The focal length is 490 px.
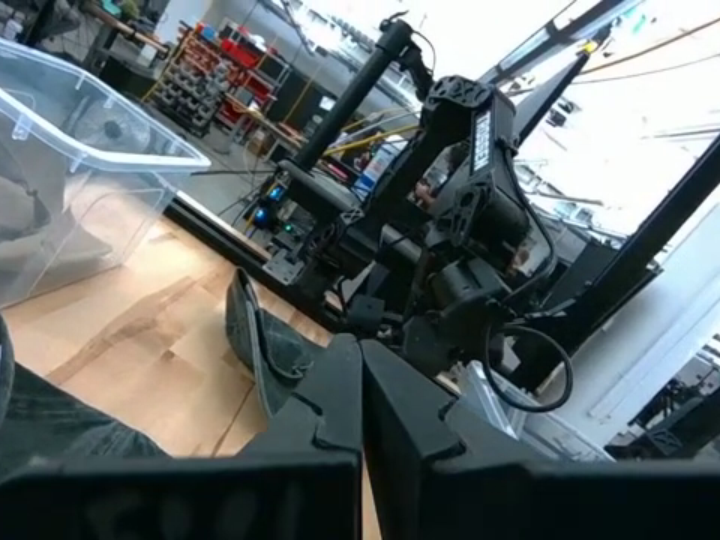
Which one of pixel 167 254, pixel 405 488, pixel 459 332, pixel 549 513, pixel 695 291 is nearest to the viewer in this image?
pixel 549 513

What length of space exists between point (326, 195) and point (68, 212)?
620 millimetres

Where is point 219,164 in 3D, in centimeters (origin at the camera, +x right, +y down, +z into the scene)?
(-102.8, -77.1, 347.1)

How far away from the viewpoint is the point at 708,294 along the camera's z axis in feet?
7.857

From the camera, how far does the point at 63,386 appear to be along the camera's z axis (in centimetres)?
31.8

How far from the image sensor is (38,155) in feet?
0.969

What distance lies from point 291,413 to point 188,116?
3.802 metres

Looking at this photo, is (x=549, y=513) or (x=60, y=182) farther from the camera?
(x=60, y=182)

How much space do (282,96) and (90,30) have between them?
136.2 cm

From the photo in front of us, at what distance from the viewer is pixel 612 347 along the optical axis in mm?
2668

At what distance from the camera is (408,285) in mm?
965

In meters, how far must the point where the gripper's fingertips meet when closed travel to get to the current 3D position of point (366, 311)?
0.495

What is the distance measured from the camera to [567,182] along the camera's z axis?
3.847 metres

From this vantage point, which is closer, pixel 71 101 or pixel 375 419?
pixel 375 419

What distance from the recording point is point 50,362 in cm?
32.8

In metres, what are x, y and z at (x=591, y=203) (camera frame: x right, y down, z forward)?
(1.718, -0.498, 3.775)

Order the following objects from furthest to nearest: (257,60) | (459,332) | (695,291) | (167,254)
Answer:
(257,60) > (695,291) > (167,254) > (459,332)

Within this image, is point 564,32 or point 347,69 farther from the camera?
point 347,69

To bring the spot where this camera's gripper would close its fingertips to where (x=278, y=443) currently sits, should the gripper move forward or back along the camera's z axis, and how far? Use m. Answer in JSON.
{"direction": "back", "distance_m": 0.049}

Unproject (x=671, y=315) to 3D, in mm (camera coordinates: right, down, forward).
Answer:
(1512, 224, 2488)

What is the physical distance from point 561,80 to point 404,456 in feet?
3.318

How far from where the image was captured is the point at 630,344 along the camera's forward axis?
258.0 cm

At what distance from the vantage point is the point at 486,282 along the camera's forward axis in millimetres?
468

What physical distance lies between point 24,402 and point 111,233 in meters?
0.191

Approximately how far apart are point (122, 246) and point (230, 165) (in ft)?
10.654

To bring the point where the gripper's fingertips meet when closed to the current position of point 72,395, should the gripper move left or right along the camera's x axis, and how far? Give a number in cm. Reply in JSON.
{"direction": "left", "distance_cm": 19.9}

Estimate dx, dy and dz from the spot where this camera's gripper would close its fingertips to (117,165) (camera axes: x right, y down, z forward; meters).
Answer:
(-0.168, -0.092, 0.213)
